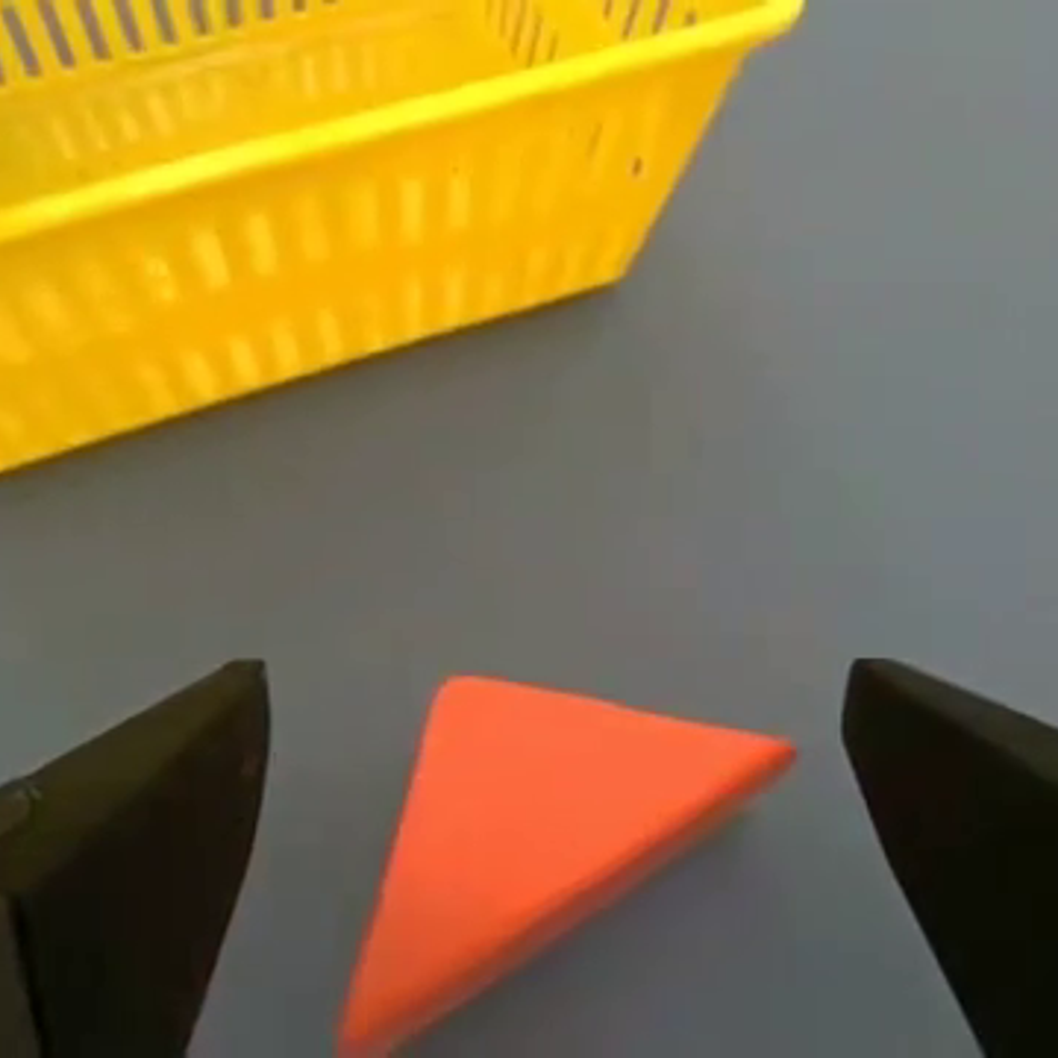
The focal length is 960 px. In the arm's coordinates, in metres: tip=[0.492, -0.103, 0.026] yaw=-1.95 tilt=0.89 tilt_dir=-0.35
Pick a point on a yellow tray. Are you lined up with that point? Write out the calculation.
Yellow tray: at (110, 204)
Going straight down, the gripper lands at: (555, 698)
Offset right in the picture ≈ -0.050 m
Offset up in the picture ≈ 0.046 m
Picture right, in the arm's axes = (cos(yaw), sin(yaw)) = (cos(-1.95), sin(-1.95)) = (-0.370, -0.929)
Picture up, in the arm's axes = (-sin(yaw), cos(yaw)) = (0.929, -0.370)
Move = offset right * picture right + offset up * picture up = -0.050 * (-0.370, -0.929) + 0.046 * (0.929, -0.370) = (0.061, 0.029) m
Goal = tip + move = (0.492, -0.103) + (0.061, 0.029) = (0.553, -0.074) m
Length of the move = sqrt(0.061^2 + 0.029^2) = 0.068 m
Lined up (within 0.02 m)? 0.068 >= 0.02, so no
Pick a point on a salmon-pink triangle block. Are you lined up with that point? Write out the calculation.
Salmon-pink triangle block: at (539, 839)
Going straight down, the gripper lands at: (555, 698)
Offset right in the picture ≈ -0.002 m
Offset up in the picture ≈ -0.016 m
Picture right, in the arm's axes = (cos(yaw), sin(yaw)) = (cos(-1.95), sin(-1.95)) = (-0.370, -0.929)
Picture up, in the arm's axes = (-sin(yaw), cos(yaw)) = (0.929, -0.370)
Move = offset right * picture right + offset up * picture up = -0.002 * (-0.370, -0.929) + (-0.016) * (0.929, -0.370) = (-0.014, 0.008) m
Goal = tip + move = (0.492, -0.103) + (-0.014, 0.008) = (0.478, -0.095) m
Length of the move = sqrt((-0.014)^2 + 0.008^2) = 0.016 m
Lined up (within 0.02 m)? 0.016 < 0.02, so yes
